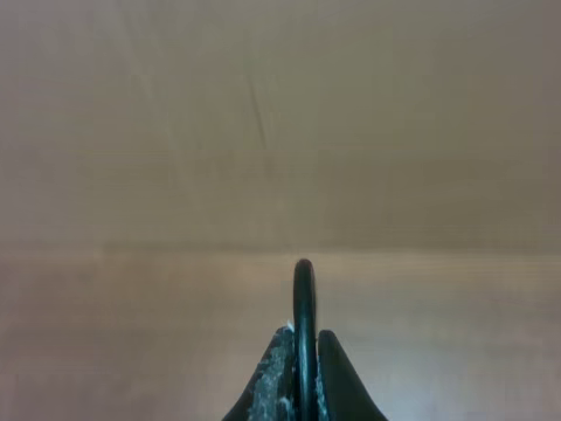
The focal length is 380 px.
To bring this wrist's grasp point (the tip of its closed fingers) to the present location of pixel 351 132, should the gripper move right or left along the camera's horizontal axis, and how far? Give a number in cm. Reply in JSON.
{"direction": "right", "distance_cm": 8.6}

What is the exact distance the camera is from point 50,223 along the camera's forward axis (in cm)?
74.4

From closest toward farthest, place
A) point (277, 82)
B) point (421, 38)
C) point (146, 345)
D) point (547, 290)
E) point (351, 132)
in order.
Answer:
1. point (421, 38)
2. point (277, 82)
3. point (351, 132)
4. point (547, 290)
5. point (146, 345)

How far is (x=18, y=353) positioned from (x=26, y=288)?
0.146 meters

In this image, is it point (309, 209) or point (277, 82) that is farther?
point (309, 209)

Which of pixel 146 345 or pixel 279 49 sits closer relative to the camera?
pixel 279 49

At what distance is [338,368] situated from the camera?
70mm

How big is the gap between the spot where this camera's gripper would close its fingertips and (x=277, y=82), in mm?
413

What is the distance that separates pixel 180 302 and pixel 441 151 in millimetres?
498

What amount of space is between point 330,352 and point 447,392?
1.699 feet

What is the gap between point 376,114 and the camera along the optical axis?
0.468 meters

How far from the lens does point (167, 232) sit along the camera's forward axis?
2.327 feet

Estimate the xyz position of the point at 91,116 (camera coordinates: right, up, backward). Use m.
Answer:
(-0.258, 0.130, -0.545)

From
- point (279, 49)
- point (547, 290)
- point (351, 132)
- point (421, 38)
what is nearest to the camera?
point (421, 38)

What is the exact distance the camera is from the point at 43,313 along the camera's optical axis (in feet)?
2.399

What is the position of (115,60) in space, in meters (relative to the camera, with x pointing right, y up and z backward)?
(-0.199, 0.182, -0.476)

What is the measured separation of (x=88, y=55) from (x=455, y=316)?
619mm

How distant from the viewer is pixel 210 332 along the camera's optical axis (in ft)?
2.080

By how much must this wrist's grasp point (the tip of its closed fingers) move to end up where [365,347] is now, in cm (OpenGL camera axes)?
(12.0, -17.2, -46.7)

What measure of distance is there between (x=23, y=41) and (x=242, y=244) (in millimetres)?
421

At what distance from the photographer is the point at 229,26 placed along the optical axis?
1.385 feet

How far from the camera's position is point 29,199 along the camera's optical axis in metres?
0.700

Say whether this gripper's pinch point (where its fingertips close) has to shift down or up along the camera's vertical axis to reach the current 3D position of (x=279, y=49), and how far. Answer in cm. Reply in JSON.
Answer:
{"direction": "up", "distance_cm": 21.7}

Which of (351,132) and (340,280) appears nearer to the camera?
(351,132)

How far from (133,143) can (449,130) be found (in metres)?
0.439

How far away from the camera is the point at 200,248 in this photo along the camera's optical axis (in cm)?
73.1

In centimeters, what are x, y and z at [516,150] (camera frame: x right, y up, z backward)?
(31.0, 7.9, -47.0)
